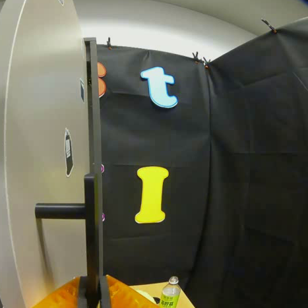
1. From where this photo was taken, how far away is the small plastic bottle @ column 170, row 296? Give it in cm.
Around 51.5 centimeters.
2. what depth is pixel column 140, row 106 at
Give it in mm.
1018 millimeters from the camera.
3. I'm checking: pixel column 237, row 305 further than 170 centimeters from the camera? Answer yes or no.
No.
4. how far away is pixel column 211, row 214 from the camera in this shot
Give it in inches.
It's roughly 40.7 inches from the lens.
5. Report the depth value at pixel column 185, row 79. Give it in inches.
Approximately 44.3 inches.
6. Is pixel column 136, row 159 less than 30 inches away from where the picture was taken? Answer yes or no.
No.
